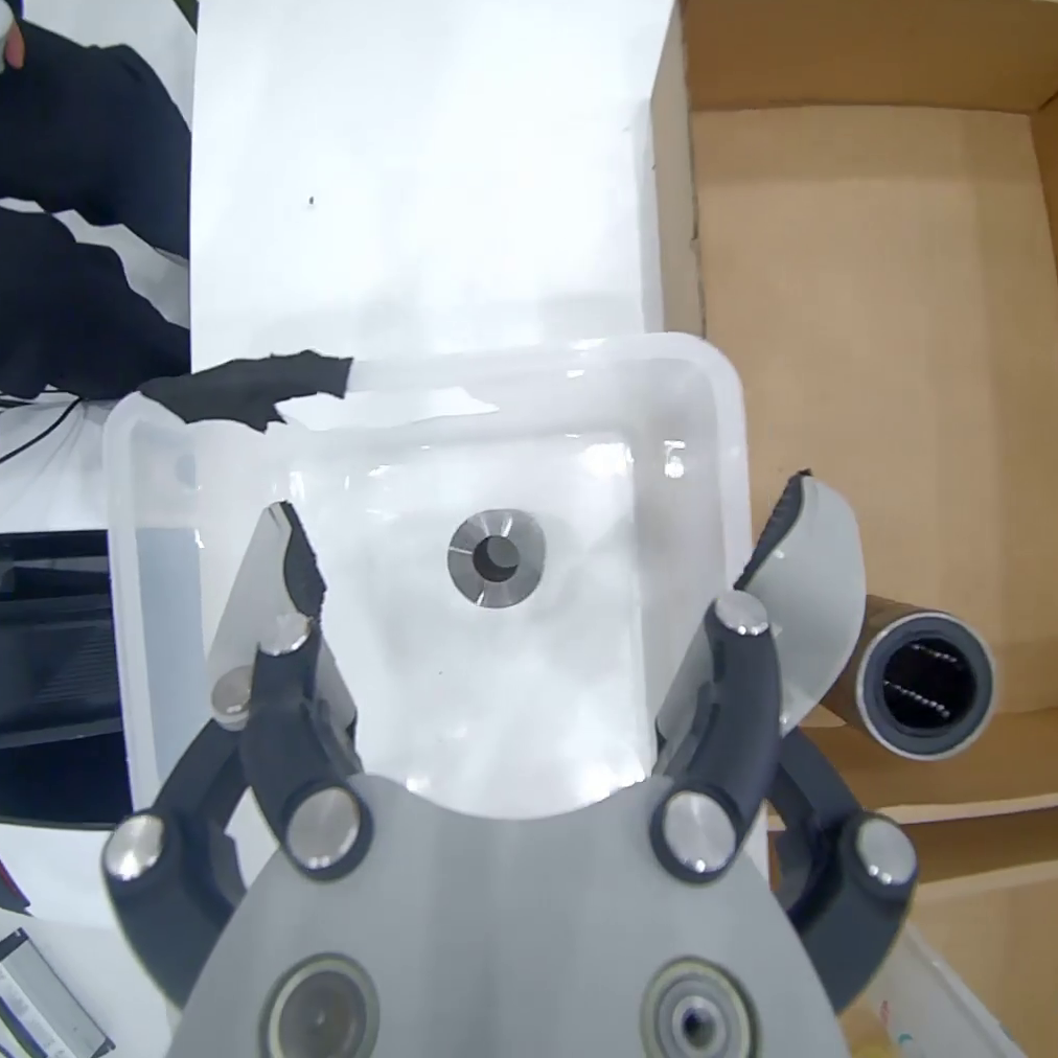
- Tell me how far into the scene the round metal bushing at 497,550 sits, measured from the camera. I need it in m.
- 0.193 m from the camera.
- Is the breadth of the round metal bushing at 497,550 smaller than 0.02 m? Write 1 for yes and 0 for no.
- 0
